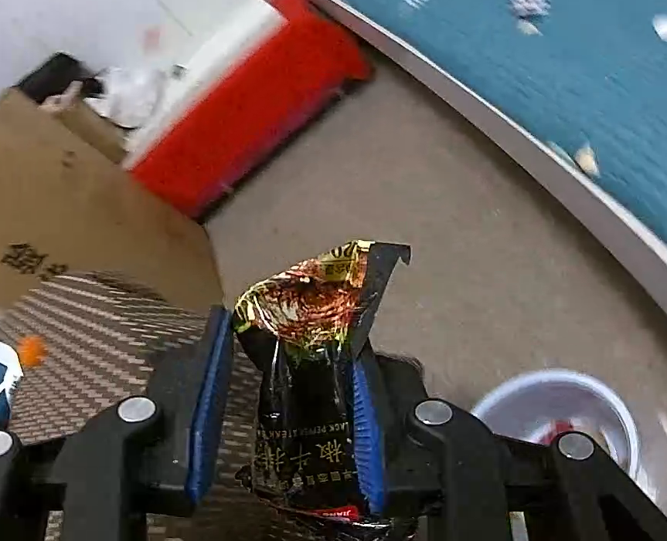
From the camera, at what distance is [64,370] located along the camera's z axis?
0.35 meters

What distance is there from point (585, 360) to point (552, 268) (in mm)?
203

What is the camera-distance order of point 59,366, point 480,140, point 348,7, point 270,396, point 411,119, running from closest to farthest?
point 270,396 → point 59,366 → point 348,7 → point 480,140 → point 411,119

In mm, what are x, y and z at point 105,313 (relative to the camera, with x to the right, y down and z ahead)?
(-177, 38, 344)

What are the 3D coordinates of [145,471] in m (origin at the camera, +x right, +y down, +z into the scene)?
(-0.030, 0.034, 0.070)

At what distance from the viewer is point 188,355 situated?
0.10m

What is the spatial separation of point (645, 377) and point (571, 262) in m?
0.28

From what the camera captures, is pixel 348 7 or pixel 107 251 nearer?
pixel 348 7

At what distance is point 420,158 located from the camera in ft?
3.98

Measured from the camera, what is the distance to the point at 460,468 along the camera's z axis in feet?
0.23

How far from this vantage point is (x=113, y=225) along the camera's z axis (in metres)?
1.11

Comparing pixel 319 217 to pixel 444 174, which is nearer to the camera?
pixel 444 174

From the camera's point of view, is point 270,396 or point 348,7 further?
point 348,7

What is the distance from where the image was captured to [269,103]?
1.39m

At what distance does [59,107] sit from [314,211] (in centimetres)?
83.2

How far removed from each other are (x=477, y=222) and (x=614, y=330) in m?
0.40

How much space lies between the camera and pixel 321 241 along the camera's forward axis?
1293 millimetres

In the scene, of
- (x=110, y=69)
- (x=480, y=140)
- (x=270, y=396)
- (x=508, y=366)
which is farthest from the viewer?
(x=110, y=69)

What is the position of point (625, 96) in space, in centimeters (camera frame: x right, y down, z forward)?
(35.7, -19.2, 46.6)

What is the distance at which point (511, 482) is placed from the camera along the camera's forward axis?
2.78 inches

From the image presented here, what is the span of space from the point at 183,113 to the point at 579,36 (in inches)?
44.87

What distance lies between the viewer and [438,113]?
1.24m

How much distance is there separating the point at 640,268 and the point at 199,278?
115.7 cm
